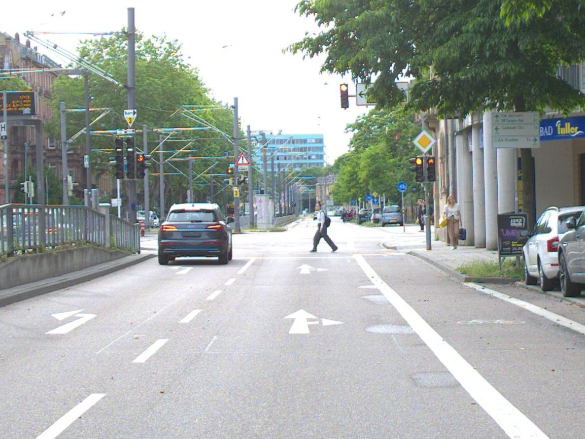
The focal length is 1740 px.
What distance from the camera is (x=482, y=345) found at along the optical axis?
62.6ft

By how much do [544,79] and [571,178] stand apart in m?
21.9

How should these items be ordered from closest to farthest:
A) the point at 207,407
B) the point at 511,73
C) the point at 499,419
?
1. the point at 499,419
2. the point at 207,407
3. the point at 511,73

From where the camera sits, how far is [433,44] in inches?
1370

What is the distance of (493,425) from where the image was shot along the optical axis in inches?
469

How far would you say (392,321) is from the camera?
23.4 m

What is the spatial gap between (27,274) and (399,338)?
39.6 ft

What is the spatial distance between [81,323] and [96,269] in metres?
14.9

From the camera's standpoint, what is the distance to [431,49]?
34827 millimetres

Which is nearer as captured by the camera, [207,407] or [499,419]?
[499,419]

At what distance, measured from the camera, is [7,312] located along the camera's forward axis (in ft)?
81.5

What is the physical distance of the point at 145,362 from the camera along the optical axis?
16947 millimetres

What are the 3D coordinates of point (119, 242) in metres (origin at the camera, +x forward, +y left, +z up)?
(44.87, 4.44, -0.59)

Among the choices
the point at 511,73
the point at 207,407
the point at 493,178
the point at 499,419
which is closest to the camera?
the point at 499,419

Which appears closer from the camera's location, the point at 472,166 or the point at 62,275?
the point at 62,275

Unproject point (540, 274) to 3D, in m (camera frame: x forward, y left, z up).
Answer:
(33.45, -4.79, -1.06)

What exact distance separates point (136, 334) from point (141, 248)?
2848 centimetres

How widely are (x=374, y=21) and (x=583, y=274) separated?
29.5 ft

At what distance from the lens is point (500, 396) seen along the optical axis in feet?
45.8

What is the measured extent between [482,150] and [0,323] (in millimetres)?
38144

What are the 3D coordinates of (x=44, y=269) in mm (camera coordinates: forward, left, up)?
(32338, 4599, -911)

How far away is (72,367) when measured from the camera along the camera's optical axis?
53.8 ft
